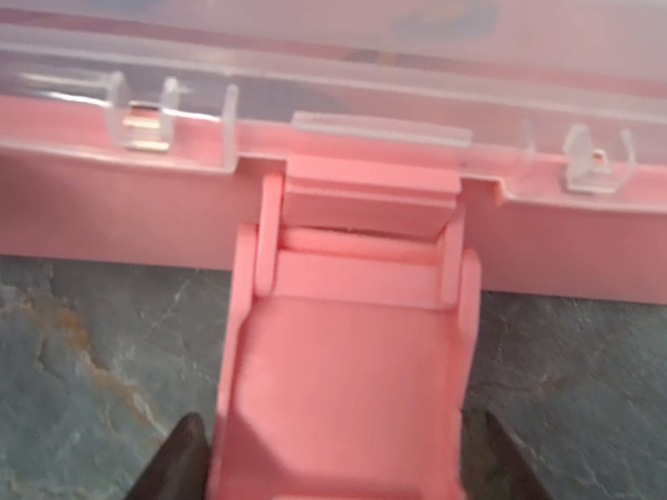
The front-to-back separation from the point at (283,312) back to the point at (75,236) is 0.03 m.
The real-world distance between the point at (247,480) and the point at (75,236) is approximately 0.07 m.
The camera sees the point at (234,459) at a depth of 0.09 m.
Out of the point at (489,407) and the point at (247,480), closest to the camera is the point at (247,480).
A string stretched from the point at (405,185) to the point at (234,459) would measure 0.05 m.
